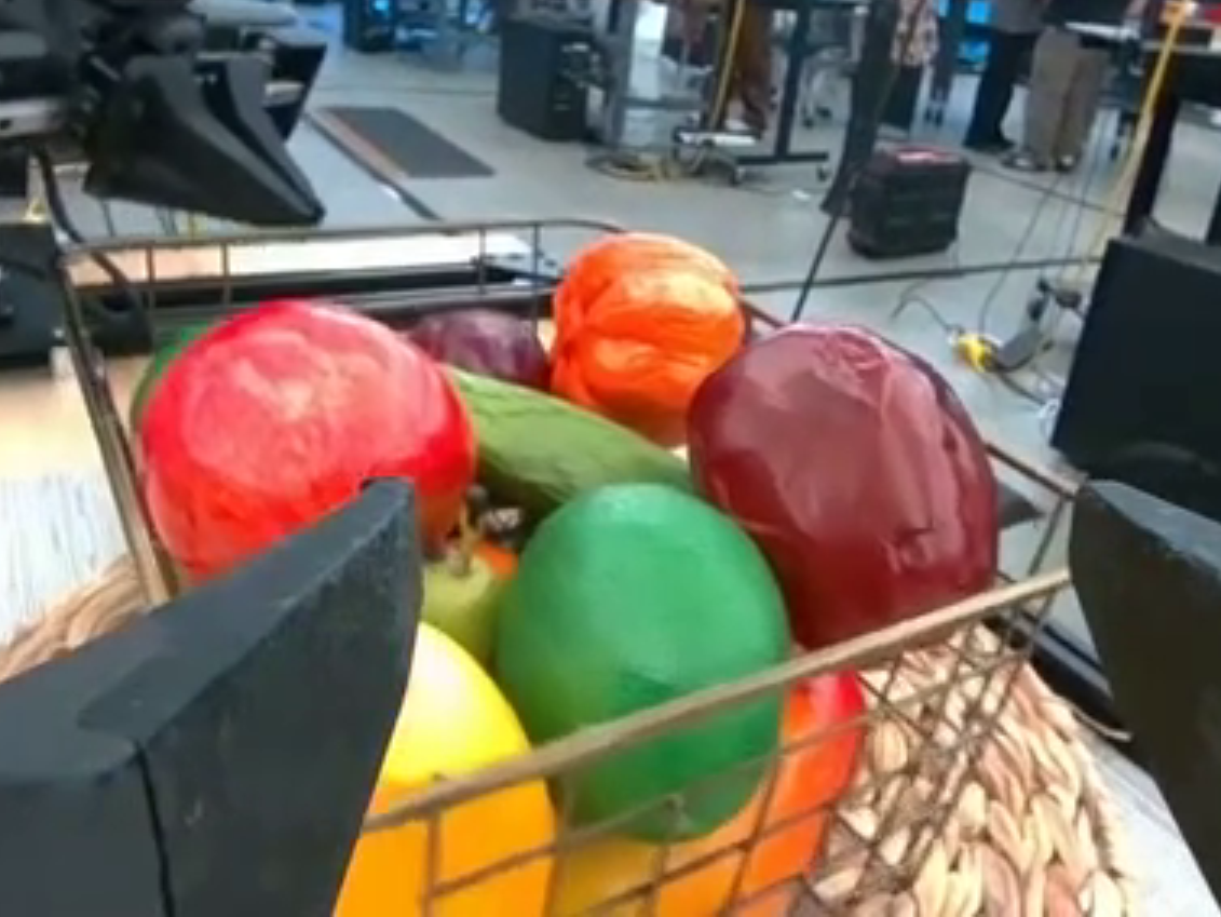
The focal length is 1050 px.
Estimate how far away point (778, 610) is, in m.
0.242
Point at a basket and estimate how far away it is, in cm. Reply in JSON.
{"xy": [966, 831], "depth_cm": 32.8}
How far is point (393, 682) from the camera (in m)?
0.095
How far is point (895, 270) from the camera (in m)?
3.810
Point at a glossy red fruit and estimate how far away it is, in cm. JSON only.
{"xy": [302, 409], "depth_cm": 24.5}
